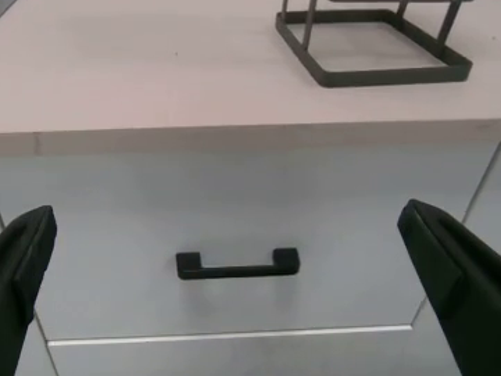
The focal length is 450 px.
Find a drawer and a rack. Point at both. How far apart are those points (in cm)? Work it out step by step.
Drawer: pixel (229, 207), depth ≈ 33.2 cm
Rack: pixel (451, 72), depth ≈ 31.5 cm
Offset across the image ≈ 18.4 cm
Depth offset = 33.2 - 31.5 = 1.7 cm
Total distance = √(offset across the image² + depth offset²) = √(18.4² + 1.7²) = 18.5 cm
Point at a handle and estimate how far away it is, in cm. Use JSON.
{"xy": [285, 255], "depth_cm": 36.3}
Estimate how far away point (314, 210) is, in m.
0.338
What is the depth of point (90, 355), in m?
0.453
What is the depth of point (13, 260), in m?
0.102
